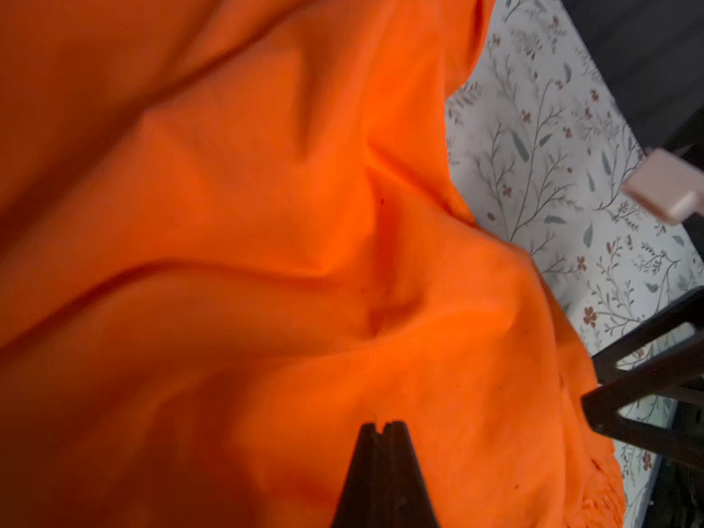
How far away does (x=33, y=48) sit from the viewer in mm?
130

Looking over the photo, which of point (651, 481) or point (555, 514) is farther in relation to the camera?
point (651, 481)

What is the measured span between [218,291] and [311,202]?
49 millimetres

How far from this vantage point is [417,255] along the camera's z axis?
134mm

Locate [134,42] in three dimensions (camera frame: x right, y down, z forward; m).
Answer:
(-0.091, -0.087, 0.137)

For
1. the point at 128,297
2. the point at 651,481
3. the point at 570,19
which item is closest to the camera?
the point at 128,297

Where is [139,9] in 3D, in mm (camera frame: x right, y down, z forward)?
(-91, -103, 141)

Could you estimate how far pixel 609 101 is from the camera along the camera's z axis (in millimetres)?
344

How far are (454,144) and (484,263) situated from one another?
128 millimetres

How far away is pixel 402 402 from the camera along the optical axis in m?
0.136

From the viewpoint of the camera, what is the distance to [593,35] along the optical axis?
36.9cm

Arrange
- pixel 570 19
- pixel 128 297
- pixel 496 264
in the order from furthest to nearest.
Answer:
pixel 570 19, pixel 496 264, pixel 128 297

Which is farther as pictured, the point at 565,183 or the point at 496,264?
the point at 565,183

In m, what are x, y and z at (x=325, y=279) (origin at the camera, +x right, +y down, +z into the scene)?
(-0.011, 0.006, 0.140)

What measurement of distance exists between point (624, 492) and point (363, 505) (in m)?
0.310

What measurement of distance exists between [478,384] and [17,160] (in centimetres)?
19.8

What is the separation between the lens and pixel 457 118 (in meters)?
0.238

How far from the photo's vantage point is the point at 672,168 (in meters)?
0.135

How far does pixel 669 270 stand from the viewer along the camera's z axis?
0.328 m

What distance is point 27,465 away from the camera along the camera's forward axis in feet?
0.347

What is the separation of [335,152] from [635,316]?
343mm

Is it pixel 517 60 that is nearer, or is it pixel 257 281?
pixel 257 281

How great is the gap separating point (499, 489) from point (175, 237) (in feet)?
0.547
